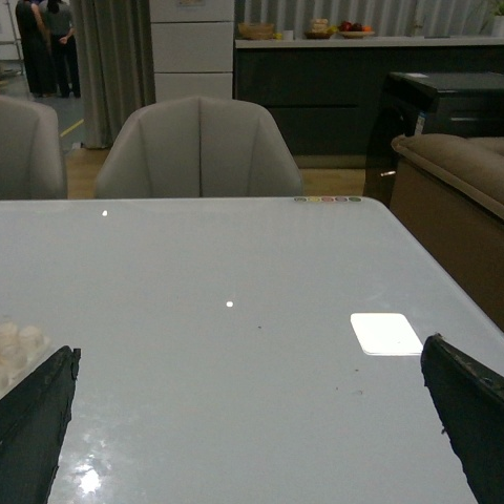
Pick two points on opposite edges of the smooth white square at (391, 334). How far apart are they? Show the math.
True size ≈ 7.5 cm
Edges: (355, 334), (416, 334)
Apparent size = 416 - 355 = 61 px
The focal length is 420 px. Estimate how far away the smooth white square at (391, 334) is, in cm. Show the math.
Distance from the camera = focal length · true size / apparent size = 420 · 7.5 / 61 = 51.6 cm
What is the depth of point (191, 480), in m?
0.35
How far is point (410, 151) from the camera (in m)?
1.54
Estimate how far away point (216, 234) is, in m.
0.75
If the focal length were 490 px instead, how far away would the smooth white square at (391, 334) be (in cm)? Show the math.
Distance from the camera = focal length · true size / apparent size = 490 · 7.5 / 61 = 60.2 cm
